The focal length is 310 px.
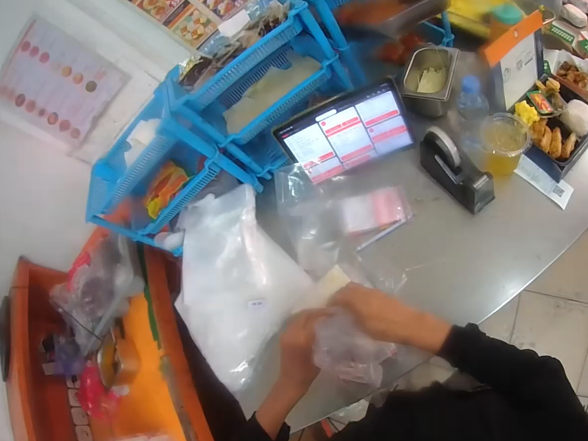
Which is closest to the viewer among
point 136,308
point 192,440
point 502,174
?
point 502,174

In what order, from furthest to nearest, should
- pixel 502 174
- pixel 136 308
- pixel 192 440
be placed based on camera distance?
pixel 136 308 > pixel 192 440 > pixel 502 174

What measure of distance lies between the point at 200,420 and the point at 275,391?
0.534 m

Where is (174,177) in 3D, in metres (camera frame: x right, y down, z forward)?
(-0.284, -0.108, 0.689)

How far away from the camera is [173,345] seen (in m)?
0.821

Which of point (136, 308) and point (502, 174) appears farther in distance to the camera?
point (136, 308)

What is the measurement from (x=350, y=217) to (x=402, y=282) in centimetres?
16.2

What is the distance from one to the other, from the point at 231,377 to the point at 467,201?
598 mm

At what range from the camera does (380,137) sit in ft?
1.972

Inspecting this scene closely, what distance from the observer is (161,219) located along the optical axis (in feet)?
2.194

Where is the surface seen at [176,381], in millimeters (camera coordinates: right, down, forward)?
(-347, 443, 735)

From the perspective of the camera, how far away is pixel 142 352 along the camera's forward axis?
2.810 ft

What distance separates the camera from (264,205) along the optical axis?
29.01 inches

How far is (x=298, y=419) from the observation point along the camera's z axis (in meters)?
0.453

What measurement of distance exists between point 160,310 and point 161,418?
36.3cm

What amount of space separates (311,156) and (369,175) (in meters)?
0.125

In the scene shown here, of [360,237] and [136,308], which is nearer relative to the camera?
[360,237]

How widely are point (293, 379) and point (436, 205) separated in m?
0.401

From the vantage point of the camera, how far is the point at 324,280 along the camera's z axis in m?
0.464

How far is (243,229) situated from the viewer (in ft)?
2.197

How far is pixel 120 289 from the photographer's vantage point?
0.814 meters

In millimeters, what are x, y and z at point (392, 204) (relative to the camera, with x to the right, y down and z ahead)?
(185, -34, 559)
